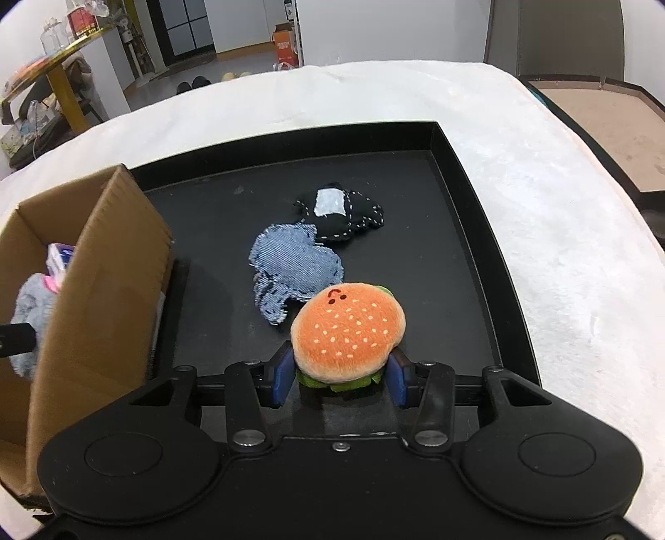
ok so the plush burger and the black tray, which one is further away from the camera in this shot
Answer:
the black tray
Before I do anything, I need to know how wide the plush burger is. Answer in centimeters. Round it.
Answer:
5 cm
